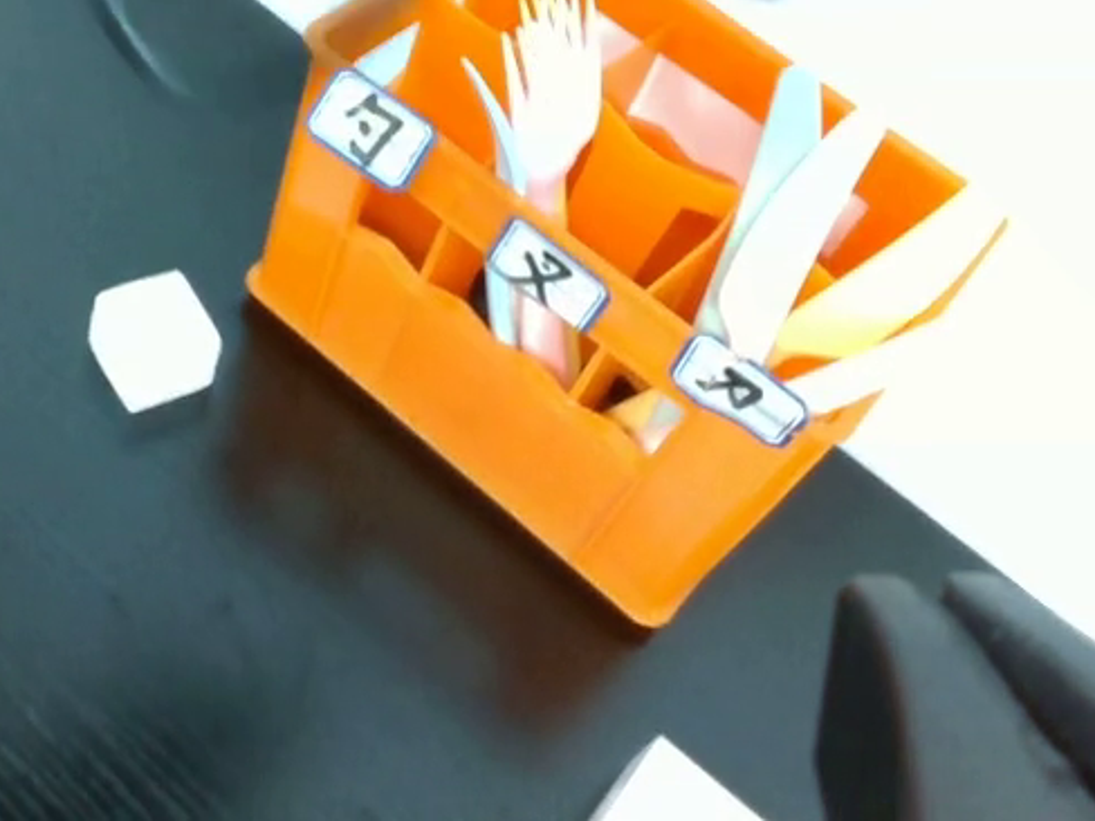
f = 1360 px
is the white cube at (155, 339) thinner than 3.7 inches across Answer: yes
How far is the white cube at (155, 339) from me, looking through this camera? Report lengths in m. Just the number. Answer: 0.472
